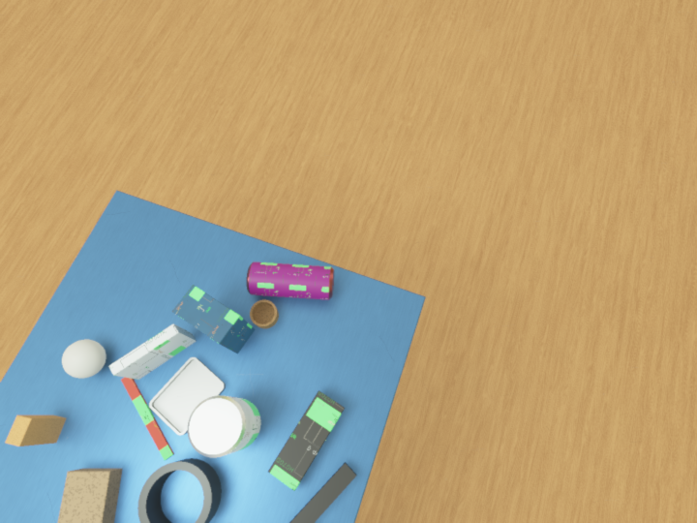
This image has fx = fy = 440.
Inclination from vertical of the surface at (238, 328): 0°
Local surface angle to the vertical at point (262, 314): 90°
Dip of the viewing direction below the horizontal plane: 71°
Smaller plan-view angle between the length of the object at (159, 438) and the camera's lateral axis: 54°
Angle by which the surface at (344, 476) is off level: 0°
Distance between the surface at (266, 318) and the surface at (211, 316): 117mm
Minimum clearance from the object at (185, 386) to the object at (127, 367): 21mm
